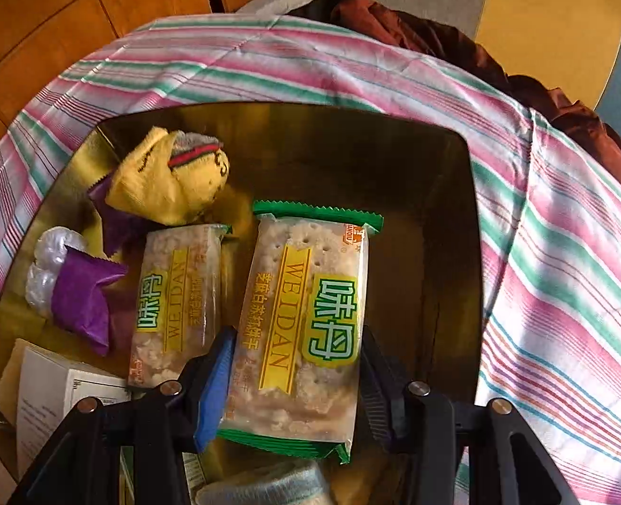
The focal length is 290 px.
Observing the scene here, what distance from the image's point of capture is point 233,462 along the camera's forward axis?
0.123m

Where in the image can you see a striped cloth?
(585, 279)

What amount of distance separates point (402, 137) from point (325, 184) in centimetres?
6.0

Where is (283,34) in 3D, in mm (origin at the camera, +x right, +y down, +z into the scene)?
(-31, -279, 297)

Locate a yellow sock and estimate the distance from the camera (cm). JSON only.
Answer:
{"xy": [167, 189], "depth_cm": 15.2}

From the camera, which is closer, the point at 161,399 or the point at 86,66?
the point at 161,399

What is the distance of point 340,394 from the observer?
0.314ft

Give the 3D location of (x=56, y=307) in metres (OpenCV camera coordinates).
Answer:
(-0.158, 0.035, 0.129)

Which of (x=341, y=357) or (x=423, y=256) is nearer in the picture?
(x=341, y=357)

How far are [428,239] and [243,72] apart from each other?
9.98 inches

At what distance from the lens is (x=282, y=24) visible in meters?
0.309

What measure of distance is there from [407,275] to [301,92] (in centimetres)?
18.7

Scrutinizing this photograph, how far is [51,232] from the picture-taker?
14.7 cm

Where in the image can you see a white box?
[49,393]

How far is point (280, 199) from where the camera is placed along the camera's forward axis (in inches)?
7.38

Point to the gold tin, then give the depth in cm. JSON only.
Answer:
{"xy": [474, 255], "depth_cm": 11.1}

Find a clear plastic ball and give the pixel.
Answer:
[48, 263]

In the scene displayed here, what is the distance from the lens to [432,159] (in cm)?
15.7

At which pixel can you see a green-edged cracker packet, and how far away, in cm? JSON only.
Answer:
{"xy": [305, 322], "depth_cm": 10.7}

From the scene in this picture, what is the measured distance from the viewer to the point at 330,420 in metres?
0.092

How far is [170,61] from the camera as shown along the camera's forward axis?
308mm

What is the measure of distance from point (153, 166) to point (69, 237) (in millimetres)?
88

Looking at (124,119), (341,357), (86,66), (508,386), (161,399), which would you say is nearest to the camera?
(161,399)
